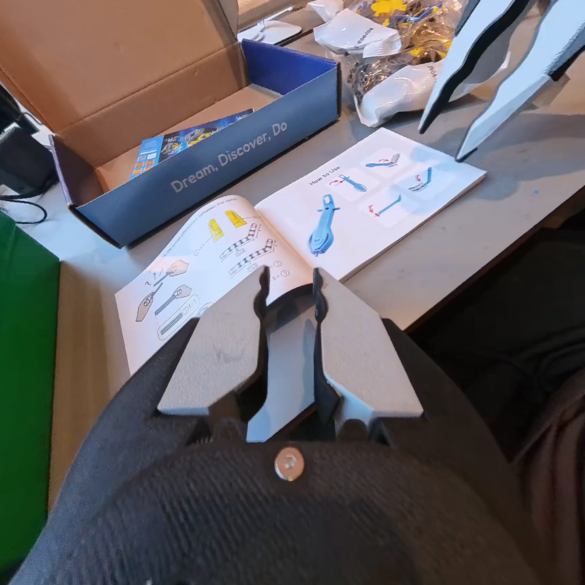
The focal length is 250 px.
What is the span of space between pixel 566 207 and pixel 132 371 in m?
0.387

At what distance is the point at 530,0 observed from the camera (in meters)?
0.174

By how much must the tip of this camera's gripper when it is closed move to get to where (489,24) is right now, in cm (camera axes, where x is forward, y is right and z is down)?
(2.6, 14.3, -18.0)

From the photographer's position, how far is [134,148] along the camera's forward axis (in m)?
0.391

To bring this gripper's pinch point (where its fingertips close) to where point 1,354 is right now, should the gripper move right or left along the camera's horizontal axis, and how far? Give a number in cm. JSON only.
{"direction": "left", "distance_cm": 20.4}

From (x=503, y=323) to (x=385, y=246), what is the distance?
0.494ft

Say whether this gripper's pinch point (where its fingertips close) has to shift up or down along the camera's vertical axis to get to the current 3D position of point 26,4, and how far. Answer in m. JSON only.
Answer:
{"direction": "up", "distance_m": 0.335}

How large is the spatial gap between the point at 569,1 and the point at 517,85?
1.53 inches

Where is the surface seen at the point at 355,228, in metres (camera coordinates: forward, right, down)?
(0.223, 0.057, -0.058)

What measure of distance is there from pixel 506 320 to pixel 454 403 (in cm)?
24.5

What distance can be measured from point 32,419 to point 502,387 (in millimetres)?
365

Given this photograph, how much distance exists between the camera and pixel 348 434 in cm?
5.8

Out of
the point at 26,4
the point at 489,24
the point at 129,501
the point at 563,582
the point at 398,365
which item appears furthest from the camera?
the point at 26,4

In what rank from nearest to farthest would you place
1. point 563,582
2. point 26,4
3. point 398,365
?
1. point 398,365
2. point 563,582
3. point 26,4

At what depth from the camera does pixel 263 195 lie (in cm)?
27.6

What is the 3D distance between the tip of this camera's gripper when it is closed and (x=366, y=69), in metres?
0.323

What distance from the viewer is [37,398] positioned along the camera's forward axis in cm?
18.2

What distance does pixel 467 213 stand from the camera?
0.214 meters

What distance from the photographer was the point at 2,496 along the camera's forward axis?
0.450 ft

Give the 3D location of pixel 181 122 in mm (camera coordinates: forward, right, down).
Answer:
(405, -183, -280)

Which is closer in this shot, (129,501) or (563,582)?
(129,501)

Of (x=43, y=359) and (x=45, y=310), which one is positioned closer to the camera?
(x=43, y=359)

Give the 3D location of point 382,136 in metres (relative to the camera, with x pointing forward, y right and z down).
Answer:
(0.286, 0.105, -0.181)

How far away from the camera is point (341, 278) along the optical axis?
19.9 cm

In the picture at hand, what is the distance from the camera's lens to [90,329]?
0.736ft

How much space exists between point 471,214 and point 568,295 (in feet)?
0.443

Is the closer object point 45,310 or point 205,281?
point 205,281
